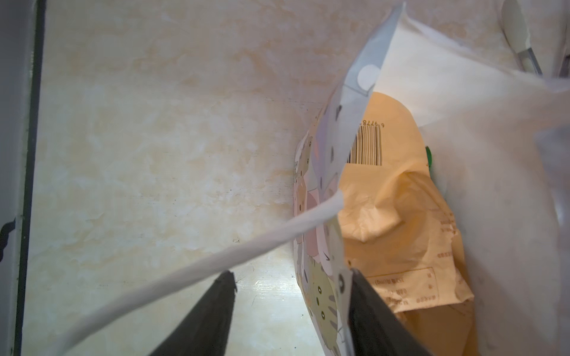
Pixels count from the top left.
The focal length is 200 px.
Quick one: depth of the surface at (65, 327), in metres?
0.298 metres.
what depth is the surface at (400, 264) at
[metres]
0.132 metres.
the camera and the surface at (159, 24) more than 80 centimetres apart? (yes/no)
No.
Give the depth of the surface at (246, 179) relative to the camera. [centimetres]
31.7 centimetres.
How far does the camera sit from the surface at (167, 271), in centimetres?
30.8 centimetres.
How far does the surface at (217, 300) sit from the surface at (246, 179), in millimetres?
249 millimetres.
